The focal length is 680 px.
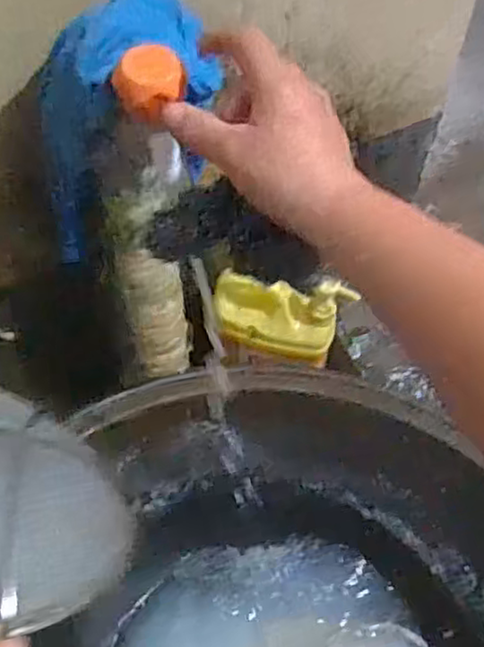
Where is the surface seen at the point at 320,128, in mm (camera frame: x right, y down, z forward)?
(43, -105, 374)

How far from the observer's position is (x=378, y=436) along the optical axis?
0.781 meters

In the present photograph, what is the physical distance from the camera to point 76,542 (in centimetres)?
40.1

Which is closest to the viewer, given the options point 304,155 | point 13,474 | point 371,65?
point 304,155

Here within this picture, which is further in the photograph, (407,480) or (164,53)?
(407,480)

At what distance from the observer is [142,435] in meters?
0.736

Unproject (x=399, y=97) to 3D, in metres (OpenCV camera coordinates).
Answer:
(0.178, -0.254, 0.780)

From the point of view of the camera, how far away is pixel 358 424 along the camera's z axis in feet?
2.600

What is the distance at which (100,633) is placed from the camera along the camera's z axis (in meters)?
0.699

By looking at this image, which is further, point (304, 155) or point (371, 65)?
point (371, 65)

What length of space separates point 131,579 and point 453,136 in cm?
84.1

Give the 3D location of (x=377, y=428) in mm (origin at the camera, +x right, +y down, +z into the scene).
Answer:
(157, 122, 781)

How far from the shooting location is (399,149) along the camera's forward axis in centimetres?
84.5

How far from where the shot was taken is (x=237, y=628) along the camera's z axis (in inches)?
29.04

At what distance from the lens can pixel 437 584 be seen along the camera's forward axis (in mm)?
738

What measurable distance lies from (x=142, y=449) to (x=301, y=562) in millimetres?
228

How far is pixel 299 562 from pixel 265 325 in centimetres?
27.7

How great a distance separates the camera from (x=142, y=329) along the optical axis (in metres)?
0.671

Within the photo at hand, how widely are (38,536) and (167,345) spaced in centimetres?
33.6

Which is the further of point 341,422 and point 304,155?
point 341,422

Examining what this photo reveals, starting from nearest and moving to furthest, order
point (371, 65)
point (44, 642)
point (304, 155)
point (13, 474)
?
point (304, 155), point (13, 474), point (44, 642), point (371, 65)

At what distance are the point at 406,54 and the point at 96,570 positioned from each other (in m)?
0.610

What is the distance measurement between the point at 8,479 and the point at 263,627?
1.489 feet
